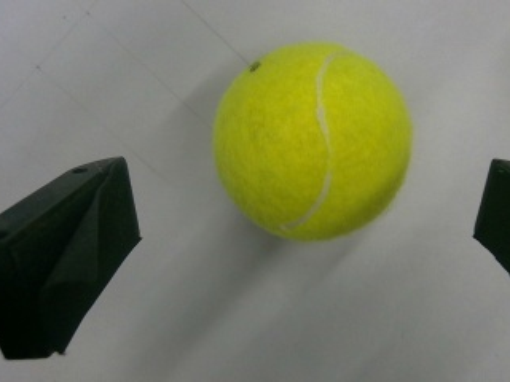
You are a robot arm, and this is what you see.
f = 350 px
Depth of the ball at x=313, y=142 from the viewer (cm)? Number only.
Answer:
9
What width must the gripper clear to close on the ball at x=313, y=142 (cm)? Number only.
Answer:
6
